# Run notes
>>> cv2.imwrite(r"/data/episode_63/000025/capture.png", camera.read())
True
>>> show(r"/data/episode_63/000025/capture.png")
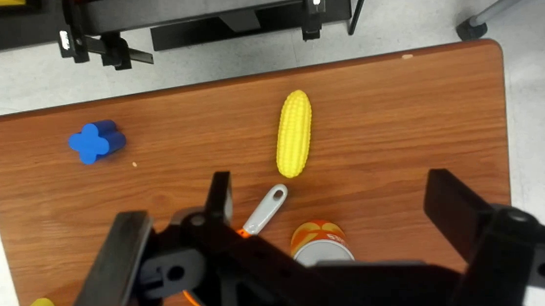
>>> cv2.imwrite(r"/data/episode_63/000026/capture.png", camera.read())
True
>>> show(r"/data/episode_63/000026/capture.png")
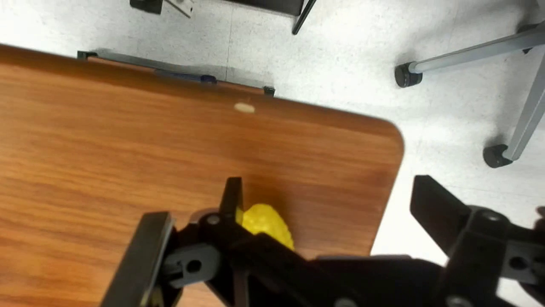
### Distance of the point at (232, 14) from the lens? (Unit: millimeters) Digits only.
880

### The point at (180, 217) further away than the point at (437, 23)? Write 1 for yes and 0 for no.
0

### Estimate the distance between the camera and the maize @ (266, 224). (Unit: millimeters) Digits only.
158

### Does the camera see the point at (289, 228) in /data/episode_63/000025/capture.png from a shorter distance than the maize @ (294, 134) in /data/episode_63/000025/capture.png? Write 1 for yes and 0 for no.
0

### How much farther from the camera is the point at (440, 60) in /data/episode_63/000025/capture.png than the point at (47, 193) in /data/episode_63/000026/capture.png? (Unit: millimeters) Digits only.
194

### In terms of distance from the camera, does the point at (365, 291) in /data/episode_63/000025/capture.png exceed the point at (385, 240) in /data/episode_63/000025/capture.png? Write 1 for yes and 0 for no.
0

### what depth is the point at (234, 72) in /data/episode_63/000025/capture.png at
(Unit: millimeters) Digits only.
1164

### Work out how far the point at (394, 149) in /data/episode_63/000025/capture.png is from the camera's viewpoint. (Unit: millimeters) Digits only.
383

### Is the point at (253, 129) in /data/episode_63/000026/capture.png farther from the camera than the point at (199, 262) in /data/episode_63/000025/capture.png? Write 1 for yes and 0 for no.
1

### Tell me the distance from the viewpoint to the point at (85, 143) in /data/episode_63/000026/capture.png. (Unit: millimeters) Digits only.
162

